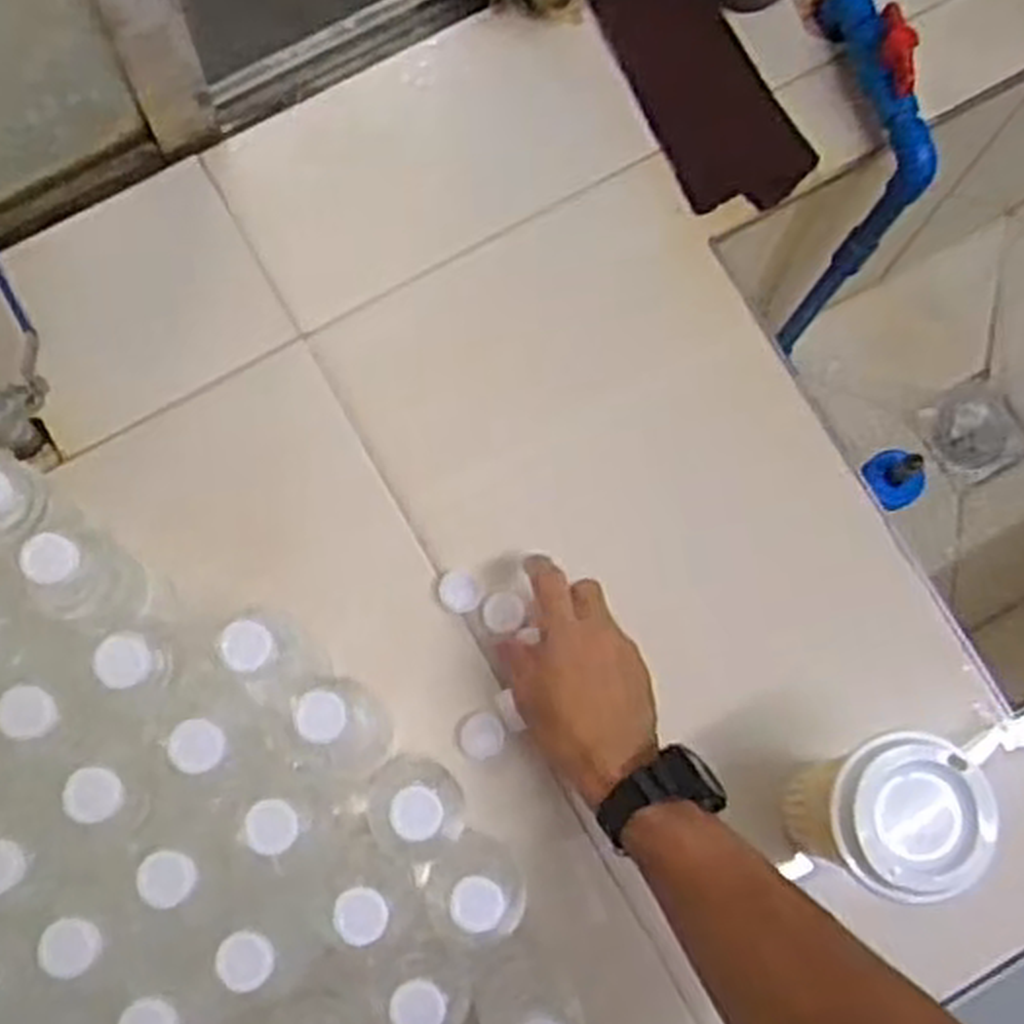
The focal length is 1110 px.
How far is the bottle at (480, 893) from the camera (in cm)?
62.4
